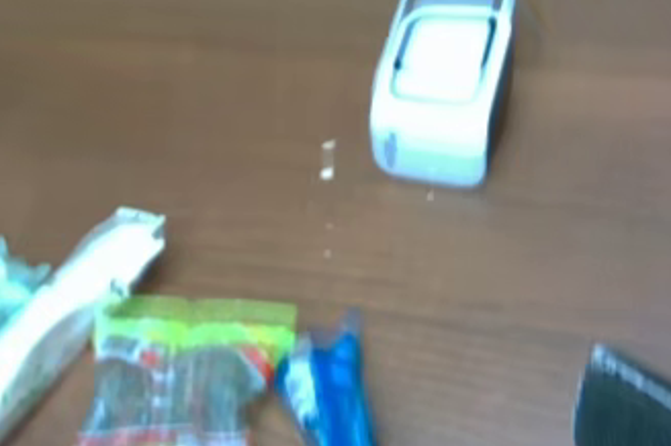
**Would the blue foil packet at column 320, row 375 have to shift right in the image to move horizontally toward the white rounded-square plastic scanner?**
Yes.

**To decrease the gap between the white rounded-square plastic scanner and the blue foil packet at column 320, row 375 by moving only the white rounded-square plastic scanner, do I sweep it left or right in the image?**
Left.

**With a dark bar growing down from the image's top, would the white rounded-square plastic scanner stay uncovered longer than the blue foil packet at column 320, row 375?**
No.

